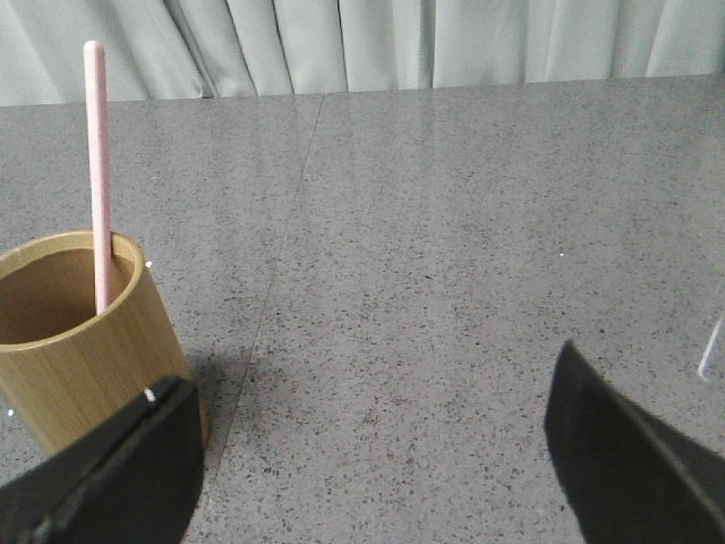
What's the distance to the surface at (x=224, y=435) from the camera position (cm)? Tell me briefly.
33.6 cm or so.
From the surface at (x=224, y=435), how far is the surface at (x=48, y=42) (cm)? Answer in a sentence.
That's roughly 60.9 cm.
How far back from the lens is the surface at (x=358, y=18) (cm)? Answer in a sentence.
I'd estimate 65.9 cm.
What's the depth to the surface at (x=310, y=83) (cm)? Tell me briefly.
About 71.2 cm from the camera.
